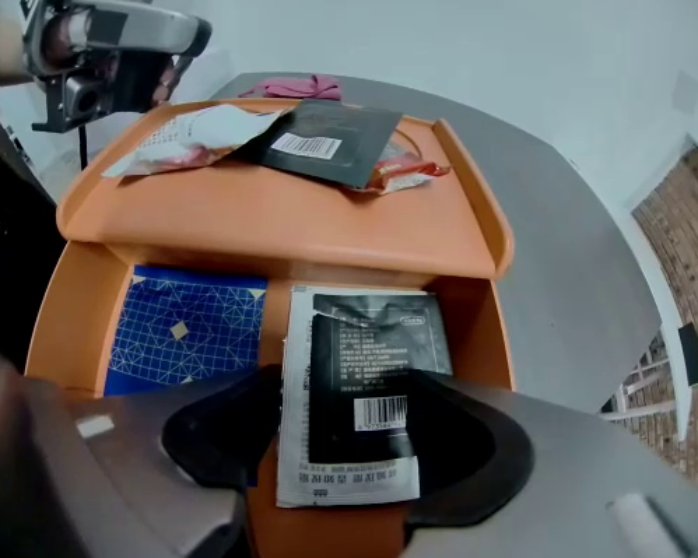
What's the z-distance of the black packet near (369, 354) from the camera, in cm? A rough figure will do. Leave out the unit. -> 11
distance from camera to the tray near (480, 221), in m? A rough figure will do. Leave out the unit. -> 0.10
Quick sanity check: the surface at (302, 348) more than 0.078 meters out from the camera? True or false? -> True
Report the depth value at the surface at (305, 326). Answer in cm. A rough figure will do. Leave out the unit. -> 12
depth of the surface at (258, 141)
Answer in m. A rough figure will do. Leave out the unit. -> 0.10
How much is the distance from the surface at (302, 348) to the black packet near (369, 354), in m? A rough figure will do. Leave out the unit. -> 0.04
